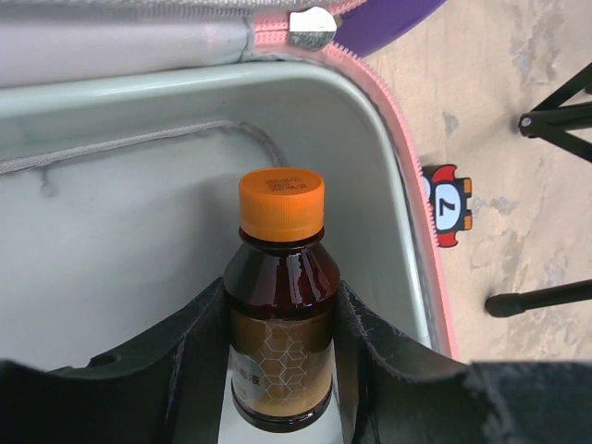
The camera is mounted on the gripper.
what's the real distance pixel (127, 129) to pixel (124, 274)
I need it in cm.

I'd say 5.8 cm.

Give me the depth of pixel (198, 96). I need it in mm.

It's 97 mm away.

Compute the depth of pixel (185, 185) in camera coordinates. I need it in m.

I'd estimate 0.155 m.

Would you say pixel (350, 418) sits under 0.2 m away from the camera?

Yes.

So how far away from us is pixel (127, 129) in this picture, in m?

Close to 0.128 m.

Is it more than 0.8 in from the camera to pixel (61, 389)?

Yes.

